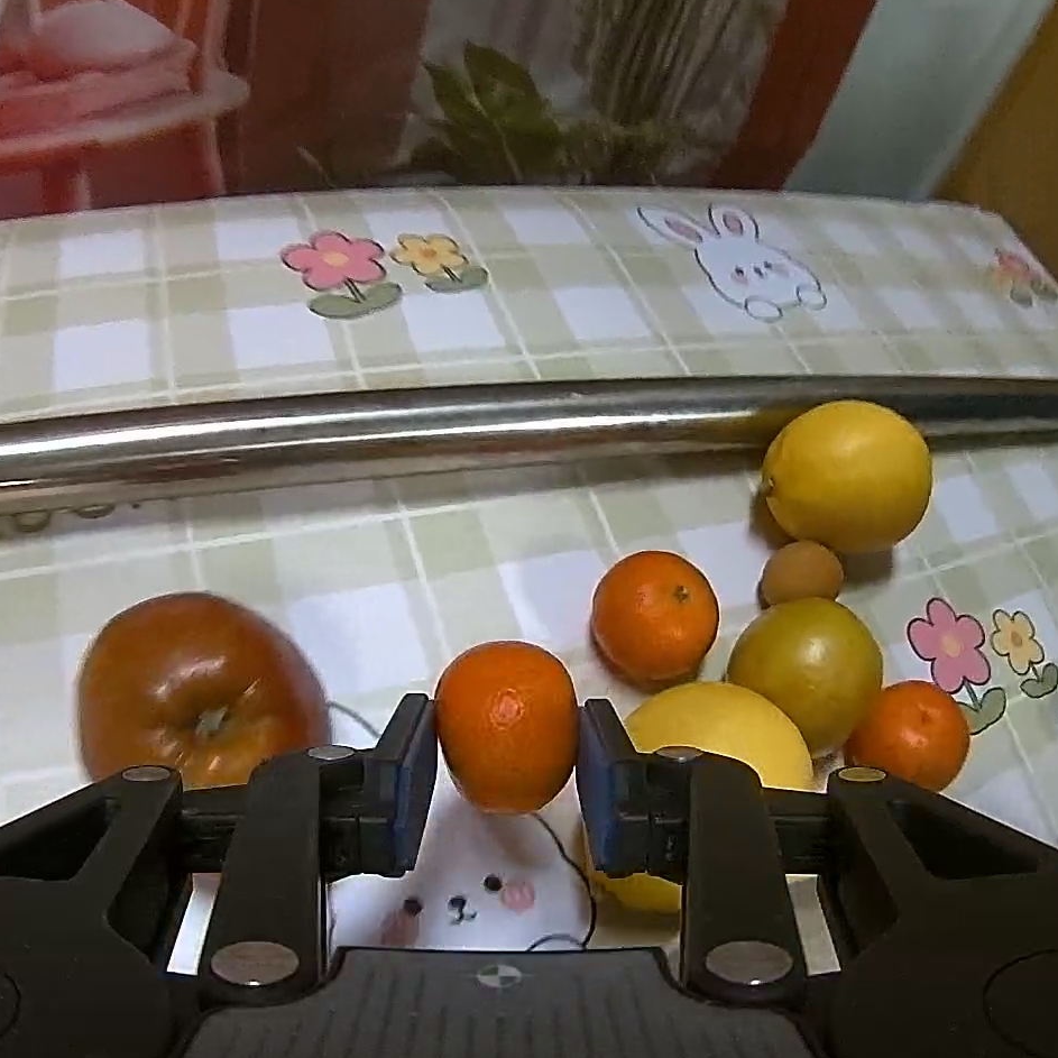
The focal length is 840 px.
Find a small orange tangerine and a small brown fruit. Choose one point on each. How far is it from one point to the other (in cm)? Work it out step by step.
Small orange tangerine: pixel (504, 739), depth ≈ 14.4 cm
Small brown fruit: pixel (801, 572), depth ≈ 25.7 cm
Difference in the image plane ≈ 9.8 cm
Depth difference = 25.7 - 14.4 = 11.3 cm
Distance = sqrt(difference in the image plane^2 + depth difference^2) = sqrt(9.8^2 + 11.3^2) = 15.0 cm
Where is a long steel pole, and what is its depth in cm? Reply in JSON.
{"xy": [403, 439], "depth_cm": 24.7}
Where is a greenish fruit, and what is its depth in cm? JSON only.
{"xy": [805, 672], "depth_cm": 21.4}
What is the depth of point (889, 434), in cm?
25.9
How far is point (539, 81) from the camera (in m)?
0.535
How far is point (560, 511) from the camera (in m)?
0.273
